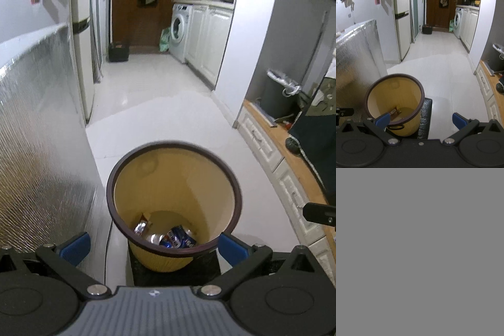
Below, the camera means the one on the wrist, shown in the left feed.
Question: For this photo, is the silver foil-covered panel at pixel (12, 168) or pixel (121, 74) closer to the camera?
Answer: the silver foil-covered panel at pixel (12, 168)

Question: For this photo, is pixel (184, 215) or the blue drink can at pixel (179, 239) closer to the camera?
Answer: the blue drink can at pixel (179, 239)

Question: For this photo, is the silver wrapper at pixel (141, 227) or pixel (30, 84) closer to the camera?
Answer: pixel (30, 84)

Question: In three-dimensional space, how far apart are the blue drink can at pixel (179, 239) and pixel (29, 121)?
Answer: 44.5 centimeters

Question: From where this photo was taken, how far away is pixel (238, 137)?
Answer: 134.6 centimeters

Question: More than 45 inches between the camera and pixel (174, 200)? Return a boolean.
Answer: false

